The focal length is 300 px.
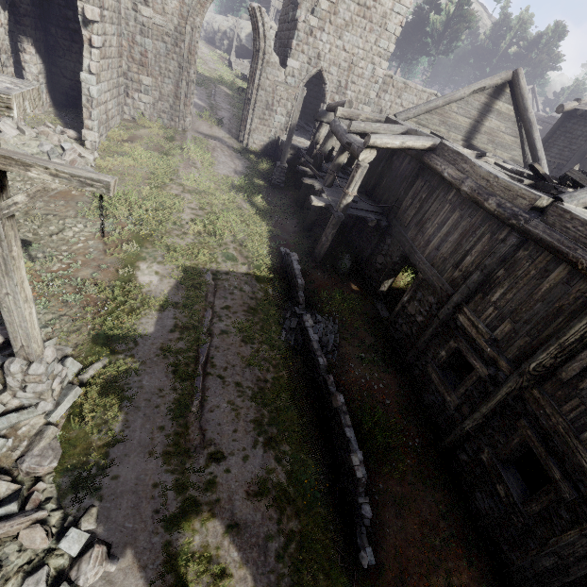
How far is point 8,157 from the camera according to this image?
134 inches

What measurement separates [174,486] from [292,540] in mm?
2308

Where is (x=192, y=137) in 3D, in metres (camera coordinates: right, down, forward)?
(-5.97, -9.18, 17.75)

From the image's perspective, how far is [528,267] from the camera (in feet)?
21.7

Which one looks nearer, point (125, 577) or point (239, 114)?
point (125, 577)

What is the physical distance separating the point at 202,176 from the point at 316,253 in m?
6.57

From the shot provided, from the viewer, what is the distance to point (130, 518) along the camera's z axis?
4.94 m

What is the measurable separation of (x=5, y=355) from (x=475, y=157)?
14.2 metres

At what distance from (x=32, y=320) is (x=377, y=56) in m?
21.8

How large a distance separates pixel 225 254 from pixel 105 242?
374 centimetres

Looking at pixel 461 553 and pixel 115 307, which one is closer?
pixel 461 553

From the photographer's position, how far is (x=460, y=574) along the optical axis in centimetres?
592

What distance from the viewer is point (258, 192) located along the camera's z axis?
15.6 m

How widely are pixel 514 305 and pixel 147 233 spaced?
1097 centimetres

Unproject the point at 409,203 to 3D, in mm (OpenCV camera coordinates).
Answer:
(4141, -3234, 10770)

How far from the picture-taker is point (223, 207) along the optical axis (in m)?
13.2

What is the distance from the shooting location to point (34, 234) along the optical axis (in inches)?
353

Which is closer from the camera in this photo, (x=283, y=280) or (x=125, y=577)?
(x=125, y=577)

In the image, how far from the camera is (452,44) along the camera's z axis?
1787 inches

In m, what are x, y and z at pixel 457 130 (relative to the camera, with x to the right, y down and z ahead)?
(7.87, -7.84, 14.41)

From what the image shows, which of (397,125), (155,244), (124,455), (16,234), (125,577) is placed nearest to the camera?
(16,234)

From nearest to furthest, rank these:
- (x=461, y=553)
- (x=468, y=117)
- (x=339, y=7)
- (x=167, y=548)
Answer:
(x=167, y=548) < (x=461, y=553) < (x=468, y=117) < (x=339, y=7)

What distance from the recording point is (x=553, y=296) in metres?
6.06
